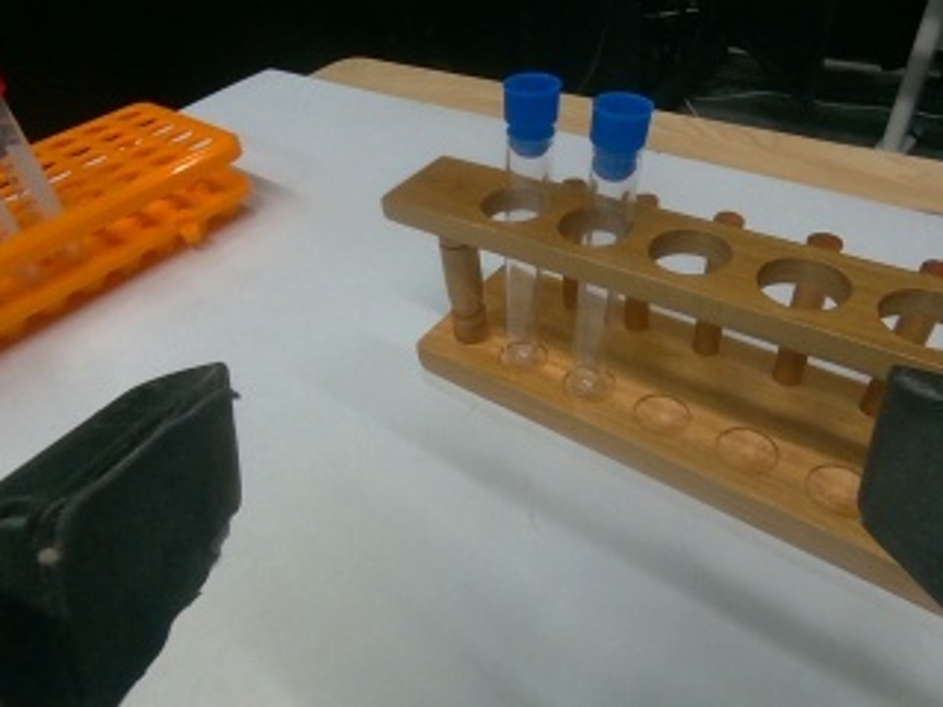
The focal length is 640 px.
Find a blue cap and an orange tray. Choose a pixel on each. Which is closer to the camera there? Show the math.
Blue cap: pixel (531, 86), depth ~ 18.3 cm
Orange tray: pixel (145, 181), depth ~ 34.8 cm
Depths: 18.3 < 34.8
Closer: blue cap
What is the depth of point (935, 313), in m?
0.16
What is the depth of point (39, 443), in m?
0.28
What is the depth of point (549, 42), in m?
1.50
